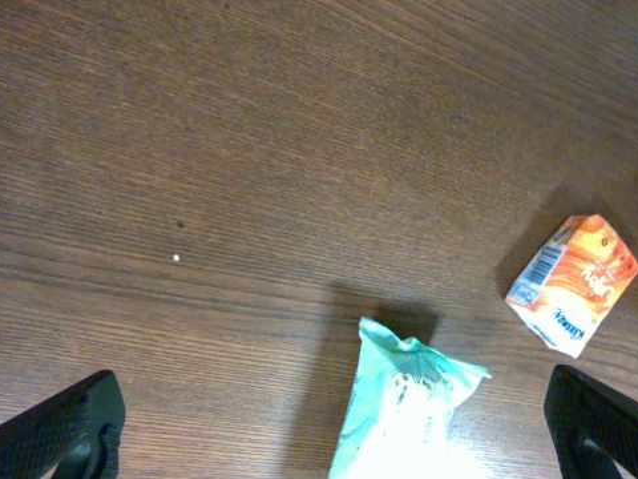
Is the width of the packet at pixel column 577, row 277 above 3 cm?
Yes.
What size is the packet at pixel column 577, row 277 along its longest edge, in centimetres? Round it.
Around 8 cm.
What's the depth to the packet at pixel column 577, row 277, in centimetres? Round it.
Around 26 cm.
